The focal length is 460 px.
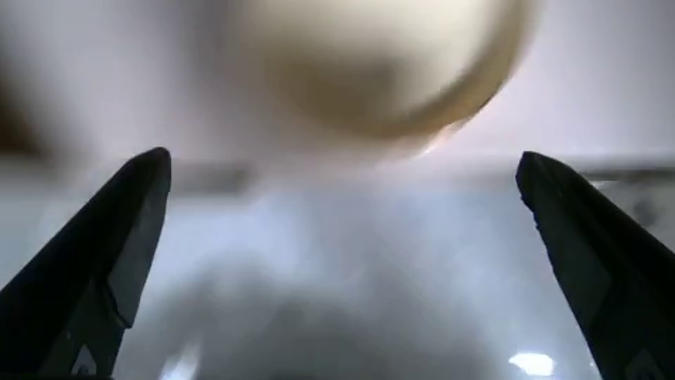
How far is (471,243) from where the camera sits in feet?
2.118

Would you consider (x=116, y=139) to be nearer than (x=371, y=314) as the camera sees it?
Yes

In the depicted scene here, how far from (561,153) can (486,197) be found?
0.413m

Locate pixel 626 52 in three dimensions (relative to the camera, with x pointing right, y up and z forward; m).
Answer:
(0.142, 0.068, 0.233)

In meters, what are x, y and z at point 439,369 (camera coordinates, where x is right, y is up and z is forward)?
(0.140, -0.250, 0.660)

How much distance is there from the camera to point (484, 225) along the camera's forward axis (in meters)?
0.641

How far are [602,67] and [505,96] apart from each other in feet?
0.154

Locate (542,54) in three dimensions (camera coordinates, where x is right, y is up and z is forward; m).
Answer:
(0.106, 0.070, 0.242)

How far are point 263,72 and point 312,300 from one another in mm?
481

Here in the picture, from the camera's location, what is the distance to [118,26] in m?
0.300

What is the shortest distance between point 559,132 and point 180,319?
67.1 centimetres

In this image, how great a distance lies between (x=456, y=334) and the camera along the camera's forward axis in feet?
2.145

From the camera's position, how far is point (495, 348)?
0.643m

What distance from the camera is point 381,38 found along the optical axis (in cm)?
26.3

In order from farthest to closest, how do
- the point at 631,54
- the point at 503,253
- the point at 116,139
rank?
the point at 503,253
the point at 116,139
the point at 631,54

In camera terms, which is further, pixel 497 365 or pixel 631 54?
pixel 497 365

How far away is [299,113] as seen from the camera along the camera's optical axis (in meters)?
0.273

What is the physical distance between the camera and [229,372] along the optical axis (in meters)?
0.730

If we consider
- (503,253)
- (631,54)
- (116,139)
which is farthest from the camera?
(503,253)

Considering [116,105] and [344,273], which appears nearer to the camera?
[116,105]

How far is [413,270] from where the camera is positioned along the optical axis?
26.13 inches

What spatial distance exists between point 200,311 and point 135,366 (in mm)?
159

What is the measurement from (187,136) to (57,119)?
0.335 ft
